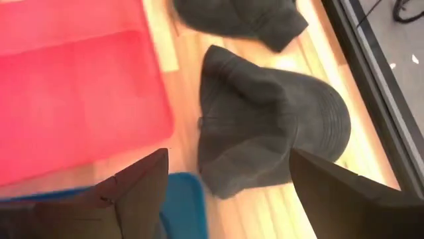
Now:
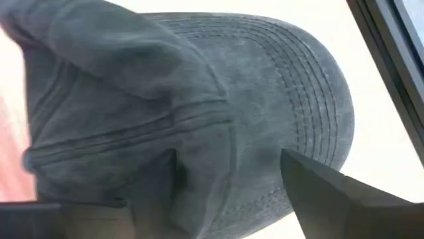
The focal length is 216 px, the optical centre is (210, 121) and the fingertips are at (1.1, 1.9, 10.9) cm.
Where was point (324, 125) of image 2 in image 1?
[336, 127]
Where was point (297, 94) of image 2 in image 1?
[325, 111]
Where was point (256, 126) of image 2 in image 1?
[306, 120]
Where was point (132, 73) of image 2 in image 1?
[258, 92]
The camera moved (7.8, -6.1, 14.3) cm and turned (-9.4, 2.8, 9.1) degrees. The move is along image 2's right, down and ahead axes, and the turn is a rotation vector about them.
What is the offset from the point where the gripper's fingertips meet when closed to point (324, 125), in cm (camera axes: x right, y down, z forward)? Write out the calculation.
Same point in image 1: (336, 127)
Lens distortion: small
Without the rotation = (336, 127) rotated by (9.4, -2.8, -9.1) degrees = (321, 73)
Parallax in y = 73 − 125 = -52 px
Pixels from centre = 73 − 121 = -48 px
Depth = (focal length × move down − pixels from centre × move ahead) / parallax = (216 × (-6.1) − (-48) × 14.3) / (-52) = (-1317.6 − (-686.4)) / (-52) = -631.2 / (-52) = 12.1 cm
Right of the camera = (x − centre x) × depth / focal length = (324 − 210) × 12.1 / 216 = 6.4 cm
Down from the camera = (y − centre y) × depth / focal length = (125 − 121) × 12.1 / 216 = 0.2 cm
Offset = (right, down, depth) − fingertips = (6.4, 0.2, 12.1) − (1.1, 1.9, 10.9) = (5.3, -1.7, 1.2) cm
Is that point where the fingertips would close? no
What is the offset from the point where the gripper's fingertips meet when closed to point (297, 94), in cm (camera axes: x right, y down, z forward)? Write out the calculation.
Same point in image 1: (325, 111)
Lens distortion: small
Without the rotation = (325, 111) rotated by (9.4, -2.8, -9.1) degrees = (309, 58)
Parallax in y = 58 − 94 = -36 px
Pixels from centre = 58 − 121 = -63 px
Depth = (focal length × move down − pixels from centre × move ahead) / parallax = (216 × (-6.1) − (-63) × 14.3) / (-36) = (-1317.6 − (-900.9)) / (-36) = -416.7 / (-36) = 11.6 cm
Right of the camera = (x − centre x) × depth / focal length = (297 − 210) × 11.6 / 216 = 4.7 cm
Down from the camera = (y − centre y) × depth / focal length = (94 − 121) × 11.6 / 216 = -1.4 cm
Offset = (right, down, depth) − fingertips = (4.7, -1.4, 11.6) − (1.1, 1.9, 10.9) = (3.6, -3.3, 0.7) cm
Is that point where the fingertips would close? no
